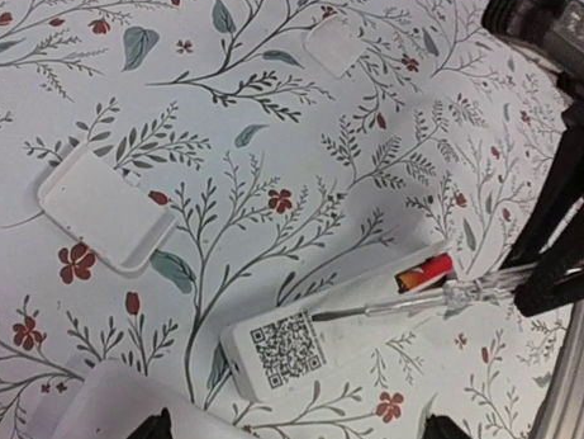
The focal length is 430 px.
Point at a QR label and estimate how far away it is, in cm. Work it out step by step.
Pixel: (288, 345)
Opposite edges: (277, 320), (299, 375)
Span in the image = sqrt((299 - 277)**2 + (375 - 320)**2) = 59 px
Physical span ~ 2.5 cm
Distance from the camera = focal length * physical span / span in the image = 430 * 2.5 / 59 = 18.2 cm
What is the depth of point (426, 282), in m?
0.221
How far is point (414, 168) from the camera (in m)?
0.278
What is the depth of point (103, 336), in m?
0.159
